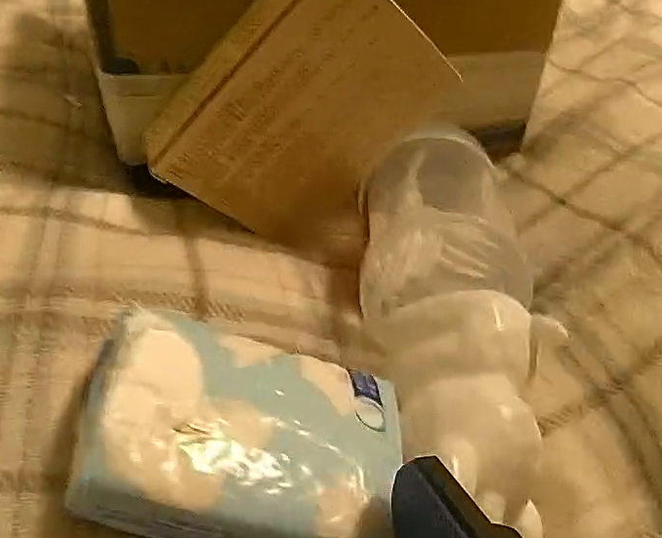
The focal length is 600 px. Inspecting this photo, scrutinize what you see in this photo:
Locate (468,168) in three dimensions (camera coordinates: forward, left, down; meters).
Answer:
(0.241, -0.058, -0.040)

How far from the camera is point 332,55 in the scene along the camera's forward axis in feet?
0.659

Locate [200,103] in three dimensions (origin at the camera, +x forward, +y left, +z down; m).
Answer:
(0.204, 0.044, -0.059)

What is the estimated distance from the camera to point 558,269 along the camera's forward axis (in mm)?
226

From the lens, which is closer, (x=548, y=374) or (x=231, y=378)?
(x=231, y=378)

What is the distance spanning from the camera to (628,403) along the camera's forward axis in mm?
176

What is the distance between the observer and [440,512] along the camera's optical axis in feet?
0.321

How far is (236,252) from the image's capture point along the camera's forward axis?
0.686 ft

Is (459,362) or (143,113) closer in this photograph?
(459,362)

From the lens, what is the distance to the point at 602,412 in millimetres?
176

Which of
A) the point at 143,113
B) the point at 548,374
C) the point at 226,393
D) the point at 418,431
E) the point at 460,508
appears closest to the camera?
the point at 460,508

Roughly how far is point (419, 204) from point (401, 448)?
0.389ft

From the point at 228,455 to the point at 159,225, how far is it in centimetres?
12.0

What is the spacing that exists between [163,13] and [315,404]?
15.2 centimetres

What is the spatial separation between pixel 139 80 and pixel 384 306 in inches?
4.94

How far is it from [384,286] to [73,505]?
0.130 meters

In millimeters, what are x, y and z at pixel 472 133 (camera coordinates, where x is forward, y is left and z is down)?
(298, -75, -68)

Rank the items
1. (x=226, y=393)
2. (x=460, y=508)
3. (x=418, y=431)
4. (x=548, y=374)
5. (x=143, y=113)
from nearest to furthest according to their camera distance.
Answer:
(x=460, y=508), (x=226, y=393), (x=418, y=431), (x=548, y=374), (x=143, y=113)

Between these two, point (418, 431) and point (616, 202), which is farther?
point (616, 202)

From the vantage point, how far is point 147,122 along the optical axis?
23.2 cm

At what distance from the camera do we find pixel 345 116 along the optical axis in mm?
219

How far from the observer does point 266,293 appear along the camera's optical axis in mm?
195
